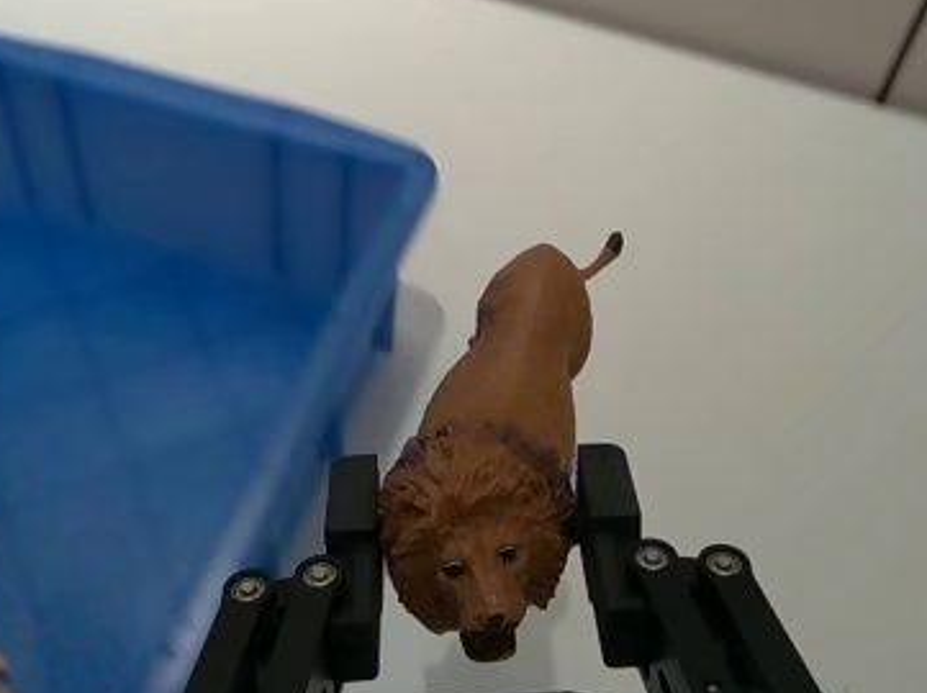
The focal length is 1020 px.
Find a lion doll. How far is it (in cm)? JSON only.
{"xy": [502, 381], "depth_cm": 17.4}
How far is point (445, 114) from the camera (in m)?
0.437
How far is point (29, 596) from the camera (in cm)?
26.6
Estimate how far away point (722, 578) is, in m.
0.148
